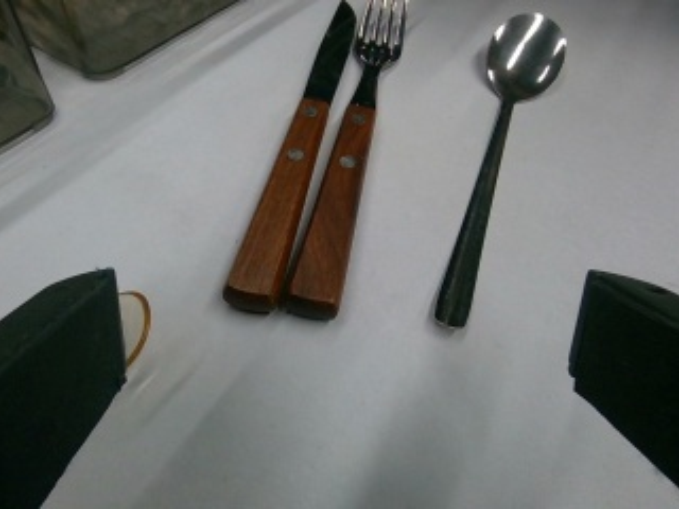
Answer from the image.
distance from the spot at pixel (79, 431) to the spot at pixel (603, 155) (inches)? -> 8.4 inches.
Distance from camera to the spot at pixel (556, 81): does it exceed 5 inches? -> Yes.
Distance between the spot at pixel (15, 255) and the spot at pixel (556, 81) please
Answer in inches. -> 9.7 inches.
